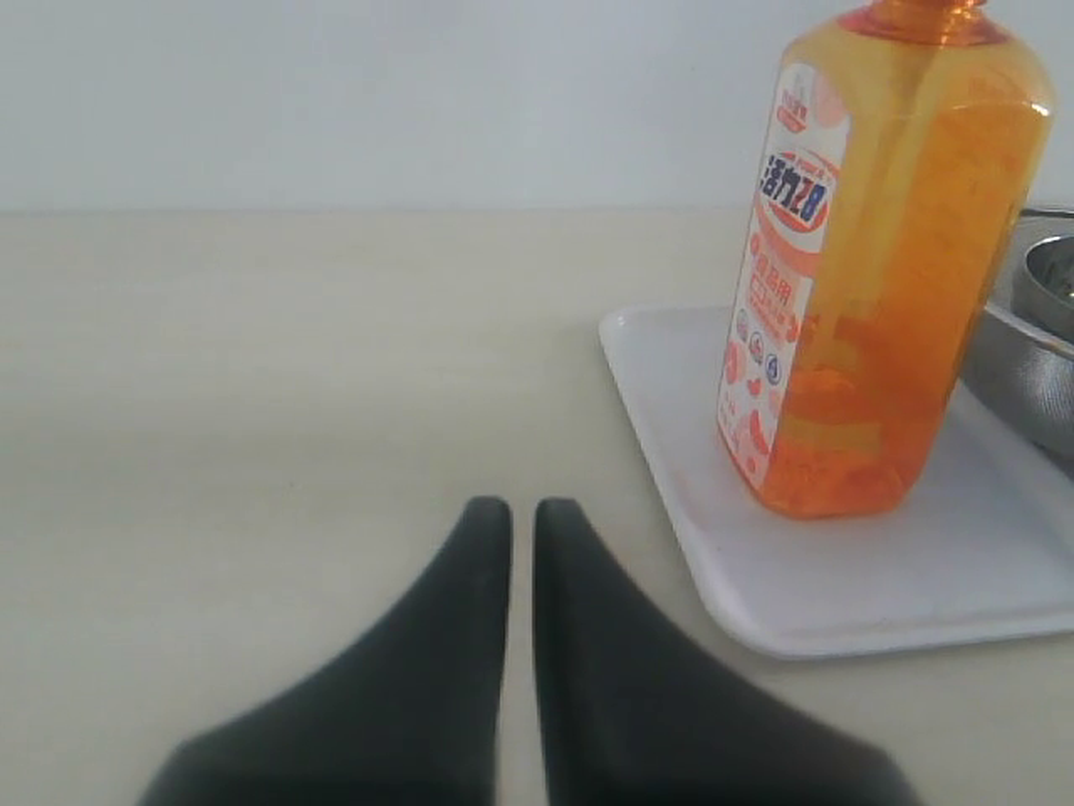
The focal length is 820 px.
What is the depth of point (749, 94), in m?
0.650
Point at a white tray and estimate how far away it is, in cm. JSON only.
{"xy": [967, 563], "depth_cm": 37.9}
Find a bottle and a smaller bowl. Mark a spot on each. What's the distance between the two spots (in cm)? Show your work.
Bottle: pixel (912, 121), depth ≈ 28.1 cm
Smaller bowl: pixel (1042, 289), depth ≈ 44.8 cm
Offset across the image ≈ 15.1 cm
Depth offset = 44.8 − 28.1 = 16.7 cm
Distance = √(offset across the image² + depth offset²) = √(15.1² + 16.7²) = 22.5 cm
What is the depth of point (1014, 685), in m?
0.322
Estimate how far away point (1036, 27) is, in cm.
64.6
